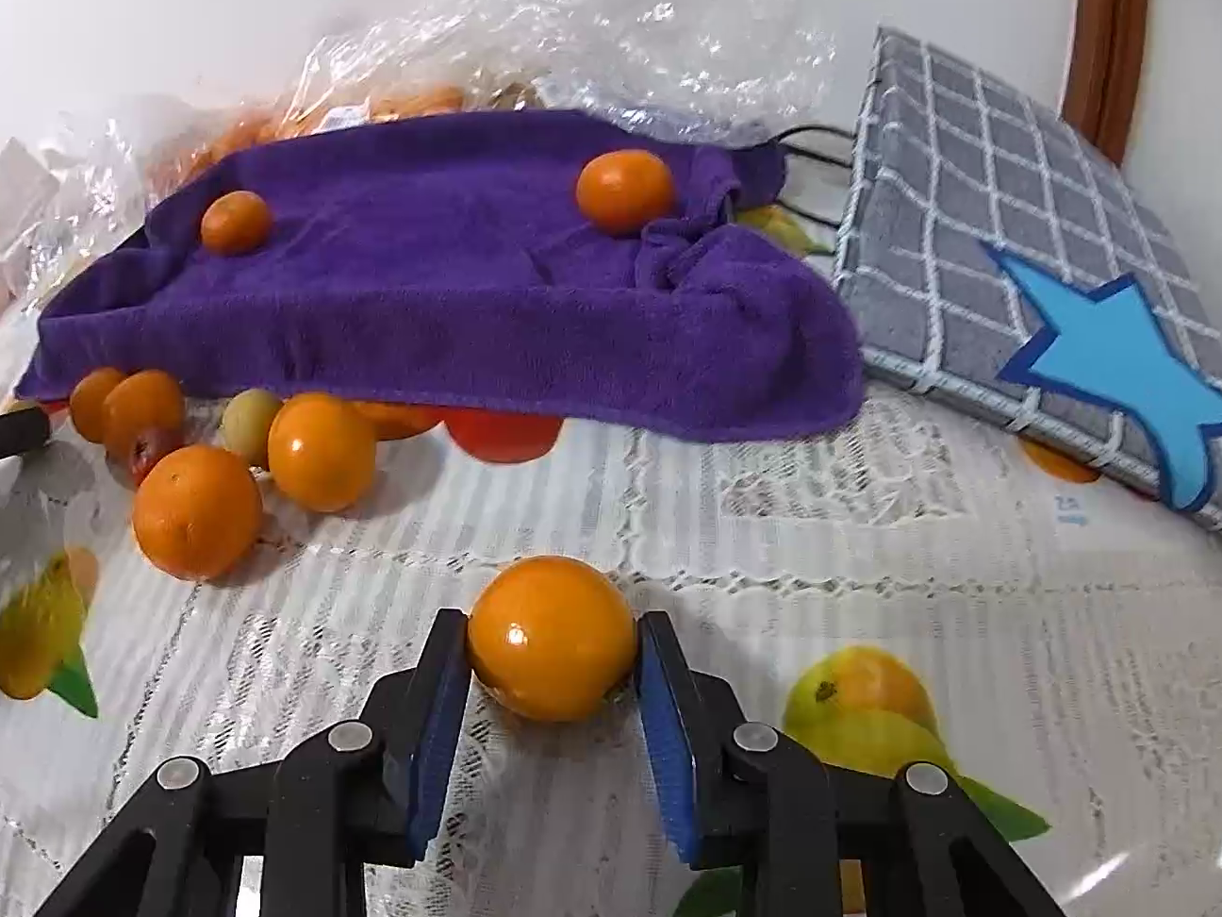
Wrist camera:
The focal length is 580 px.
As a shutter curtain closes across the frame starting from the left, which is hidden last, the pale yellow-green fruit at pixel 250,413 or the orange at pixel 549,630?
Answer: the orange
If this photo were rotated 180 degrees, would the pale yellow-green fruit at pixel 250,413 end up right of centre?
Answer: yes
